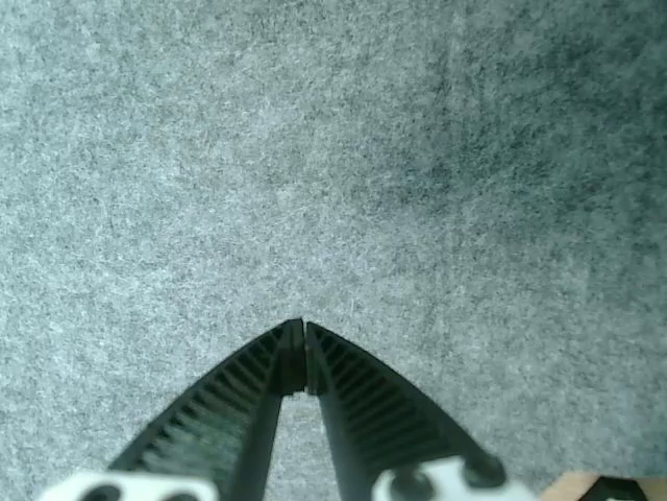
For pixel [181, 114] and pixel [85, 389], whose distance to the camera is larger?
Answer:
That would be pixel [85, 389].
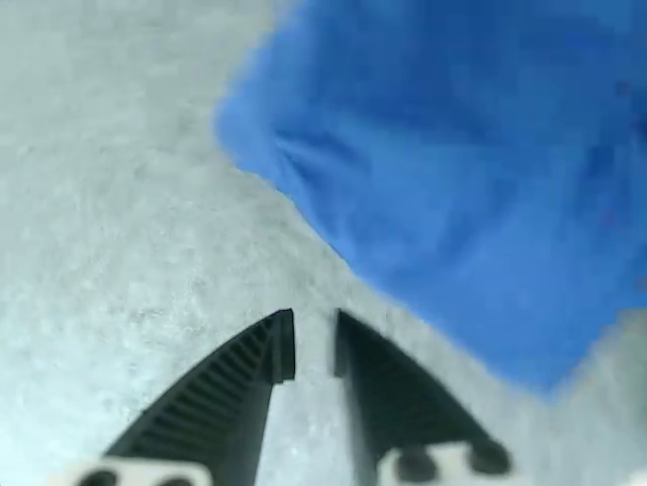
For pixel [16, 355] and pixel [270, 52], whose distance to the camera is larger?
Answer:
That would be pixel [16, 355].
